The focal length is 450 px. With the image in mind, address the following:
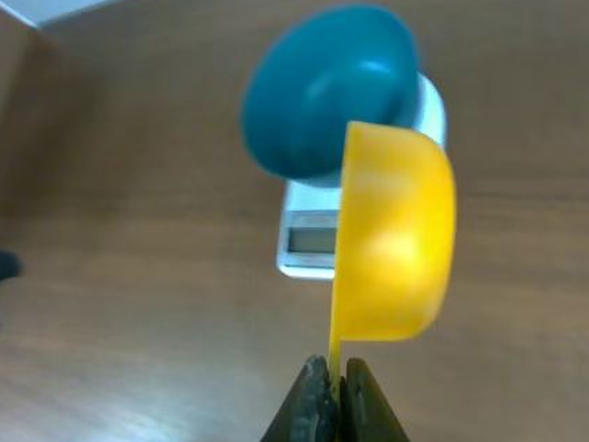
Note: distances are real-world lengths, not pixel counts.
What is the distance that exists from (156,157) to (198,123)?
7.9cm

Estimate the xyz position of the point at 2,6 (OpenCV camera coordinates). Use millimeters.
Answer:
(-572, -424, 934)

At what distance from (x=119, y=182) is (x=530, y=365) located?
56.6 centimetres

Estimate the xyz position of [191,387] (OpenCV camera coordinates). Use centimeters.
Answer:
(-10.4, 17.2, 47.7)

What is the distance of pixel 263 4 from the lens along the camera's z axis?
621 millimetres

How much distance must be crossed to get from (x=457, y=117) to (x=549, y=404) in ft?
0.844

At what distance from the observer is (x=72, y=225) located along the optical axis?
683mm

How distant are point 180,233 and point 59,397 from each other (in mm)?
251

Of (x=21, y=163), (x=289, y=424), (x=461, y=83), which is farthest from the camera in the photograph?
(x=21, y=163)

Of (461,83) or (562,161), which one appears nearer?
(562,161)

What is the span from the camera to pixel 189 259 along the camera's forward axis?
1.767 ft

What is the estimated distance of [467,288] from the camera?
360 mm

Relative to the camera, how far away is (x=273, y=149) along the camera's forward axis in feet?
1.369

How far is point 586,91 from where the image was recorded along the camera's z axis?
0.357m

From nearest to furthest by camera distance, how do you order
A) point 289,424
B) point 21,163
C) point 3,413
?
point 289,424
point 3,413
point 21,163

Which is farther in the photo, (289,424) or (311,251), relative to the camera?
(311,251)

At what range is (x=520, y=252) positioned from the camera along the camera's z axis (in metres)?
0.346

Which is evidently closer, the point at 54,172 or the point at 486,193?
the point at 486,193

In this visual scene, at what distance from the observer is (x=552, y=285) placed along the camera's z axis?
1.071 feet

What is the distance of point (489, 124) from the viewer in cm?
39.4

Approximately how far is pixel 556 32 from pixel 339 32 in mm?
203

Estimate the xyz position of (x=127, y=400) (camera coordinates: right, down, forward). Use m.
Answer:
(-0.184, 0.199, 0.519)

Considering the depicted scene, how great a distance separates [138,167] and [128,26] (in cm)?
30.3
